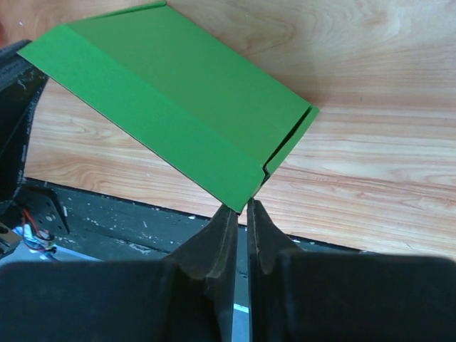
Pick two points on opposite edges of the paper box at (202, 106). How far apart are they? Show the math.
Physical size: about 11.9 cm
Opposite edges: (84, 20), (279, 162)
Size in pixels = sqrt((279 - 84)^2 + (162 - 20)^2) = 241 px
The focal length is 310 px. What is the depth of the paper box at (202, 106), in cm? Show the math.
Distance = focal length * physical size / size in pixels = 310 * 11.9 / 241 = 15.3 cm
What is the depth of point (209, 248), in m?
0.085
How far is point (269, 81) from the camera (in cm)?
19.3
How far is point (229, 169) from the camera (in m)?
0.130
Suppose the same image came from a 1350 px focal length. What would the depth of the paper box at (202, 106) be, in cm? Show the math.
Distance = focal length * physical size / size in pixels = 1350 * 11.9 / 241 = 66.7 cm
